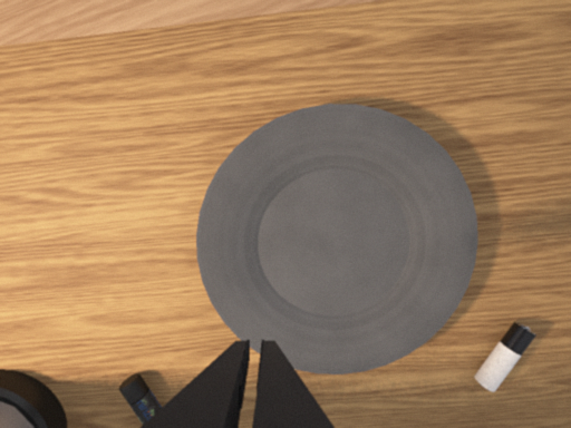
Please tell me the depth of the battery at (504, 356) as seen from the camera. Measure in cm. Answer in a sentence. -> That's 22.2 centimeters.
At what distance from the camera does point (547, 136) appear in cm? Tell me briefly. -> Estimated at 20.7 centimeters.
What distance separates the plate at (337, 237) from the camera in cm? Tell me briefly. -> Approximately 21.8 centimeters.
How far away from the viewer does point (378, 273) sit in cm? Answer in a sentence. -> It's 22.2 centimeters away.
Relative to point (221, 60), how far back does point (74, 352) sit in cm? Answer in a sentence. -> I'd say 4.1 centimeters.
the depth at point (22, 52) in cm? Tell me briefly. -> Maybe 20.5 centimeters.
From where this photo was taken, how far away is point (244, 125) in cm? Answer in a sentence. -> That's 21.0 centimeters.
